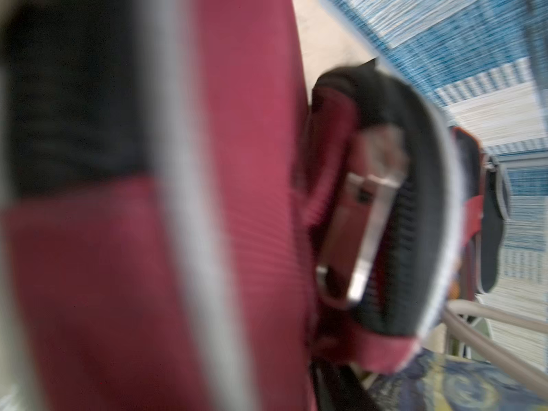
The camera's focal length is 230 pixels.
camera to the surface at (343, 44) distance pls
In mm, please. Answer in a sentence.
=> The distance from the camera to the surface at (343, 44) is 241 millimeters.
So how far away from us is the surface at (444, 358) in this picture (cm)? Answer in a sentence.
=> Looking through the camera, the surface at (444, 358) is about 25 centimeters away.
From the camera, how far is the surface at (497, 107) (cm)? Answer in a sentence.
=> The surface at (497, 107) is at a depth of 44 centimeters.
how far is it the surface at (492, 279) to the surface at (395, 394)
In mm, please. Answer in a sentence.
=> The Euclidean distance from the surface at (492, 279) to the surface at (395, 394) measures 444 millimeters.
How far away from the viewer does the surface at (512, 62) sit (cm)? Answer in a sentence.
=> The estimated depth of the surface at (512, 62) from the camera is 34 centimeters.
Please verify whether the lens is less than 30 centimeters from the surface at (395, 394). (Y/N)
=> Y
